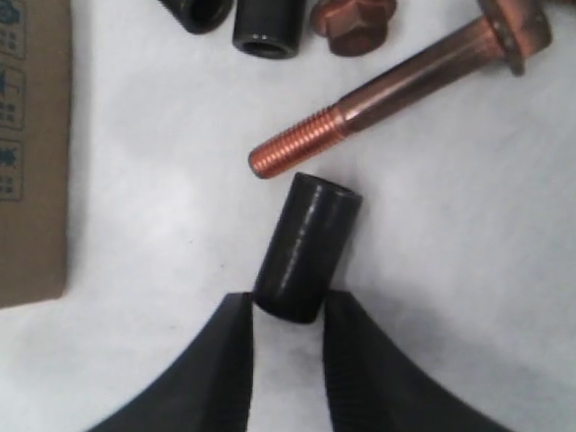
Q: the depth at the surface at (487, 133)? Use metres.
A: About 0.120 meters from the camera.
Q: What is the depth value of the black sleeve located at (310, 247)? Use metres.
A: It's about 0.119 meters away.
Q: Any idea how far the copper bolt located at (401, 83) is from the black sleeve located at (310, 247)? Use metres.
A: It comes to 0.046 meters.
Q: Depth of the copper bolt located at (401, 83) from the viewer? Use metres.
A: It's about 0.119 meters away.
